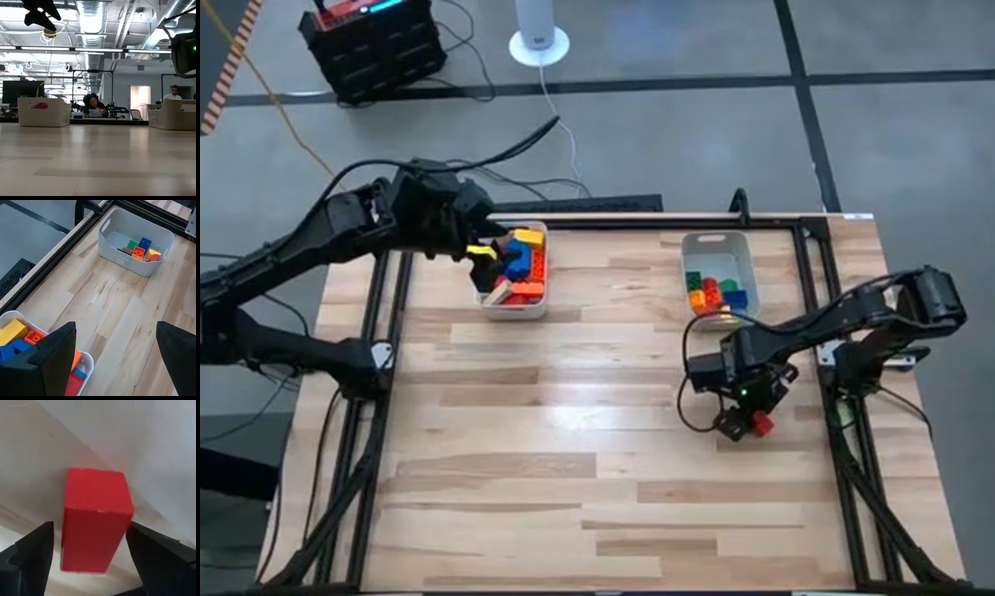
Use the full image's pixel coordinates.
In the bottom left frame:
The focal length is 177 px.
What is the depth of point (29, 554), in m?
0.07
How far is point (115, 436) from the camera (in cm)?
8.3
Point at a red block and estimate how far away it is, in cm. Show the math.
Location: (95, 519)
Edges: (64, 519), (131, 523)
Size in the image = sqrt((131 - 64)^2 + (523 - 519)^2) = 67 px
Physical size: about 3.2 cm
Depth = focal length * physical size / size in the image = 177 * 3.2 / 67 = 8.5 cm
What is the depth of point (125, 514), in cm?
7.9
